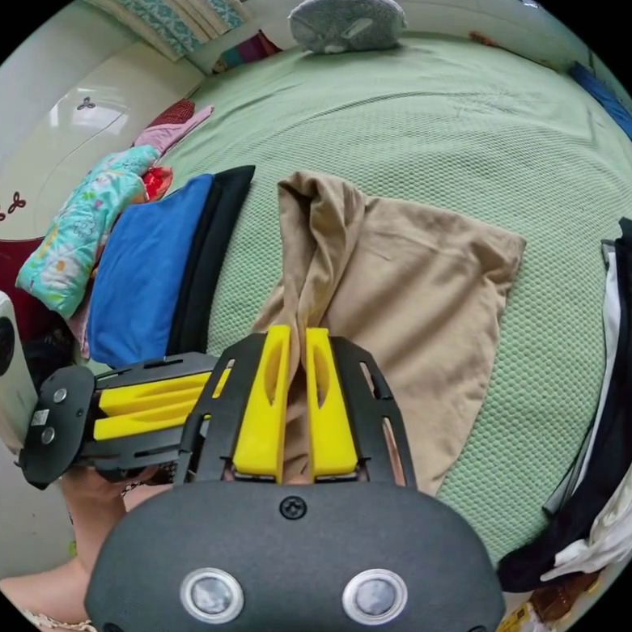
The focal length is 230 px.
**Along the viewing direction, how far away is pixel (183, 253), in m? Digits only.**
0.287

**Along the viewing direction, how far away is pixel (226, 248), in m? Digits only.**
0.329

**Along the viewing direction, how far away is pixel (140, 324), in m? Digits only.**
0.272

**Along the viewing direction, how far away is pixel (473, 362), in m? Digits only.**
0.183

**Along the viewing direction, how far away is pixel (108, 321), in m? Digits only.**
0.293

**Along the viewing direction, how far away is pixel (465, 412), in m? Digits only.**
0.175

